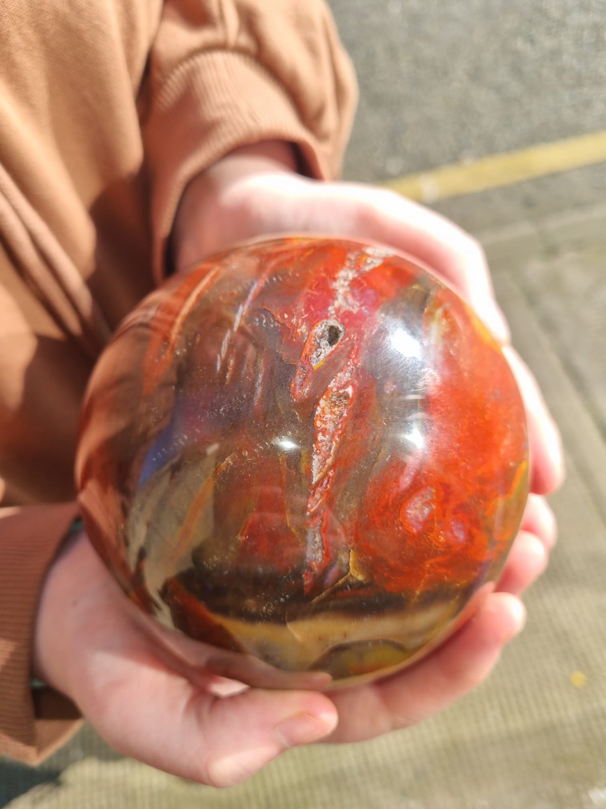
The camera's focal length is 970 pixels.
(1) between the surface at (183, 95) and the polished stone sphere near (303, 460) which is further from camera
Solution: surface at (183, 95)
(2) between the surface at (227, 420) and the surface at (48, 77) which is further from camera
Solution: surface at (48, 77)
(3) Camera distance of the surface at (32, 583)? Answer in millimeters. Just the number.
Solution: 339
(4) Can you estimate how far the polished stone sphere near (303, 460) is from the surface at (183, 95)? Answer in millimeters. Just the number.
Solution: 187
